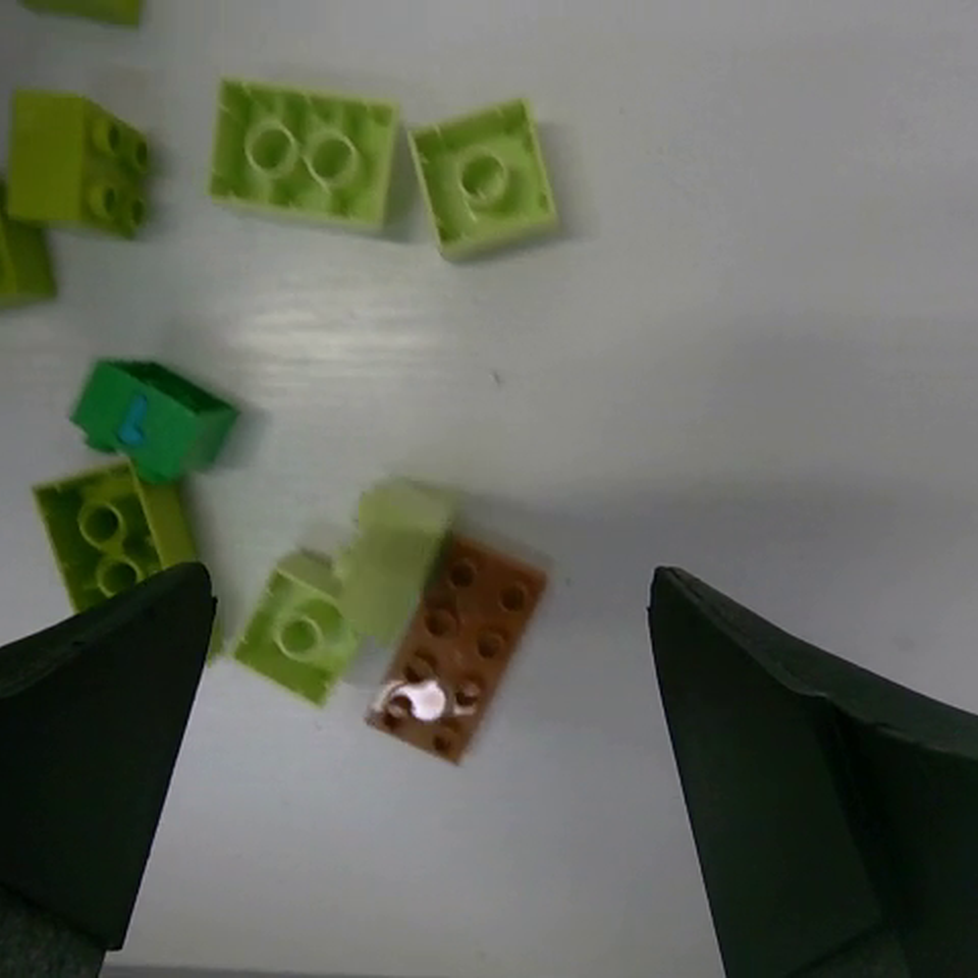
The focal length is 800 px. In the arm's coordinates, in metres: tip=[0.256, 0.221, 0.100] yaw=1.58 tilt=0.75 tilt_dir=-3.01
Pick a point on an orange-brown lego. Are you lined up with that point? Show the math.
Orange-brown lego: at (483, 595)
Spot straight below the gripper: (473, 510)
Offset right in the image ≈ 0.004 m
Offset up in the image ≈ -0.023 m
Image right, in the arm's axes = (cos(yaw), sin(yaw)) = (cos(1.58), sin(1.58)) = (-0.009, 1.000)
Image up, in the arm's axes = (-sin(yaw), cos(yaw)) = (-1.000, -0.009)
Move = offset right × image right + offset up × image up = 0.004 × (-0.009, 1.000) + (-0.023) × (-1.000, -0.009) = (0.023, 0.004) m
Goal = tip + move = (0.256, 0.221) + (0.023, 0.004) = (0.279, 0.225) m
Length of the move = √(0.023² + 0.004²) = 0.023 m
Lined up (within 0.02 m)? 0.023 ≥ 0.02, so no
